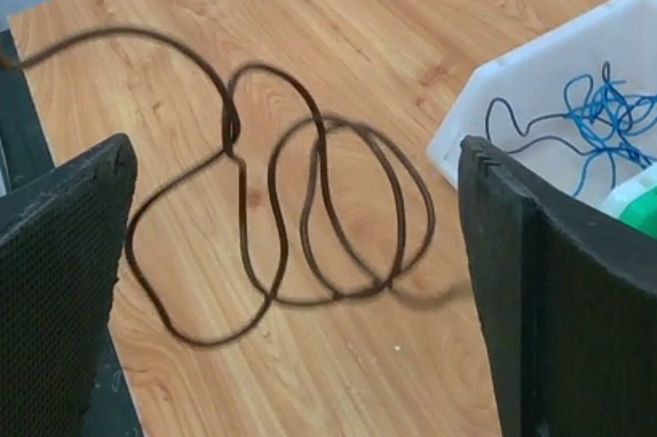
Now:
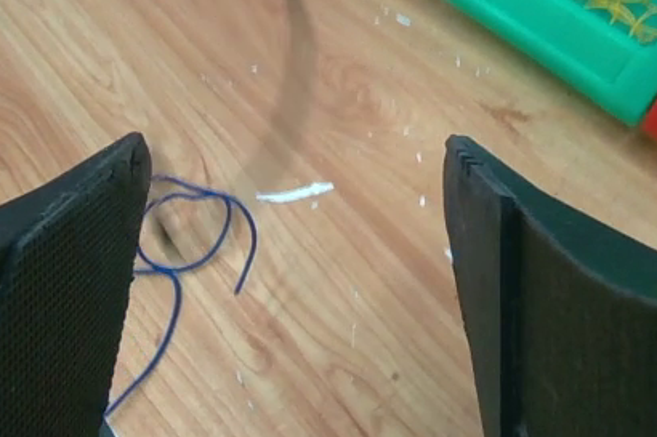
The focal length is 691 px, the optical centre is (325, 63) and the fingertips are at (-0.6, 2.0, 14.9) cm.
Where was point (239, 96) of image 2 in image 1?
[381, 377]
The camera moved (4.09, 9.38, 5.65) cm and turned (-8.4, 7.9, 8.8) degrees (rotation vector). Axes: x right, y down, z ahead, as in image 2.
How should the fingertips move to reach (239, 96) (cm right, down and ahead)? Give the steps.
Same point in image 1: (381, 377)
Lens distortion: small
With the camera's turn undone = (381, 377) rotated by (8.4, -7.9, -8.8) degrees = (323, 256)
Parallax in y = 256 - 96 = 160 px
Pixels from centre = 256 - 63 = 193 px
Depth = (focal length * move down - pixels from centre * move ahead) / parallax = (691 * 9.38 - 193 * 5.65) / 160 = (6481.58 - 1090.45) / 160 = 5391.13 / 160 = 33.7 cm
Right of the camera = (x - centre x) * depth / focal length = (239 - 325) * 33.7 / 691 = -4.2 cm
Down from the camera = (y - centre y) * depth / focal length = (96 - 63) * 33.7 / 691 = 1.6 cm
Offset = (right, down, depth) - fingertips = (-4.2, 1.6, 33.7) - (-0.6, 2.0, 14.9) = (-3.6, -0.4, 18.8) cm
Between the fingers? no
